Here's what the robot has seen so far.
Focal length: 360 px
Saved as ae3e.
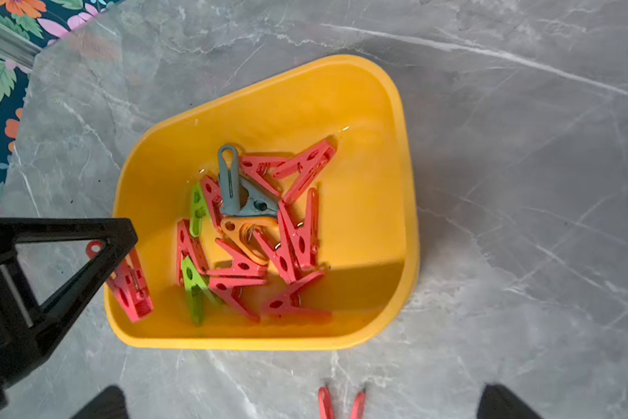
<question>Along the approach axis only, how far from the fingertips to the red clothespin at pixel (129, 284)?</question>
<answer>12.0 cm</answer>
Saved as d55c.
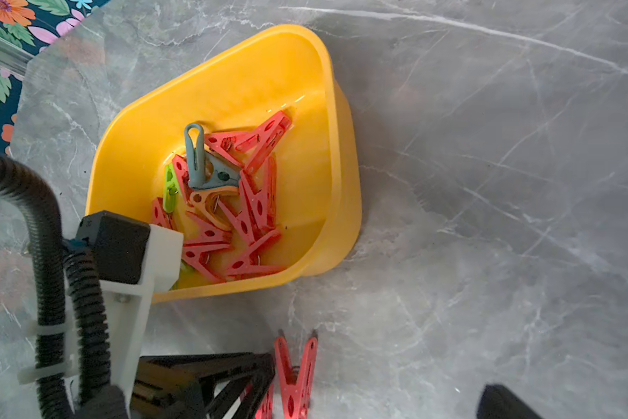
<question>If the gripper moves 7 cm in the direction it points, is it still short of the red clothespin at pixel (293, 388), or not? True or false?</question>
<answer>true</answer>
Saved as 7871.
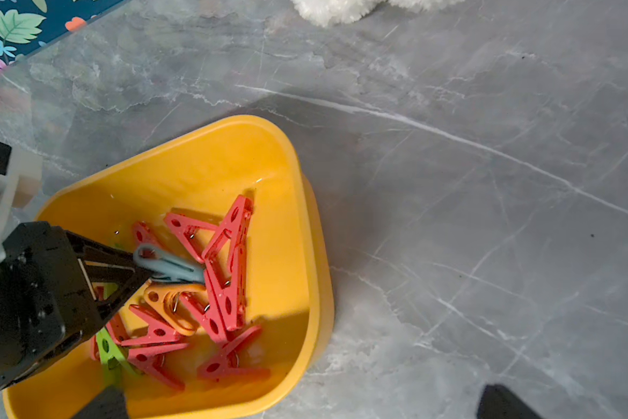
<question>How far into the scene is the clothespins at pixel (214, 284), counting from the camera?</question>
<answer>26.9 cm</answer>
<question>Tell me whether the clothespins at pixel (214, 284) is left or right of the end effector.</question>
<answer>left</answer>
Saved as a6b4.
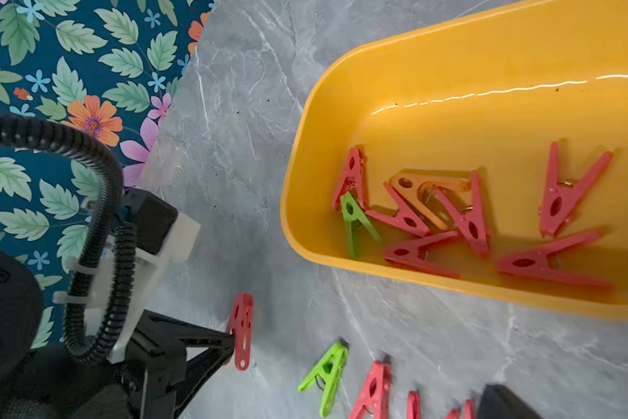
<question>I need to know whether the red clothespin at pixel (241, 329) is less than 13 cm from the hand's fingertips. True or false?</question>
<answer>false</answer>
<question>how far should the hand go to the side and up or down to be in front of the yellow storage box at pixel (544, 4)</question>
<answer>14.3 cm right, 8.9 cm up</answer>
